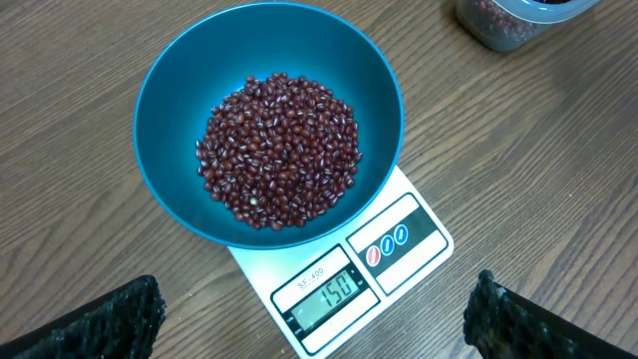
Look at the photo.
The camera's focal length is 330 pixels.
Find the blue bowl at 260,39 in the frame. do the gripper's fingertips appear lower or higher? Lower
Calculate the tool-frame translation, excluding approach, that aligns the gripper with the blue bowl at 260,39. Left 4.5cm, then up 6.0cm
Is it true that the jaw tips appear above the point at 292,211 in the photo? No
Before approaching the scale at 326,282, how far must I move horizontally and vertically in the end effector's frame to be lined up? Right 0.6cm, then down 11.1cm
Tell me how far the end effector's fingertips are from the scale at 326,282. 16.5cm
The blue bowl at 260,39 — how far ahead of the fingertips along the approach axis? 19.6cm
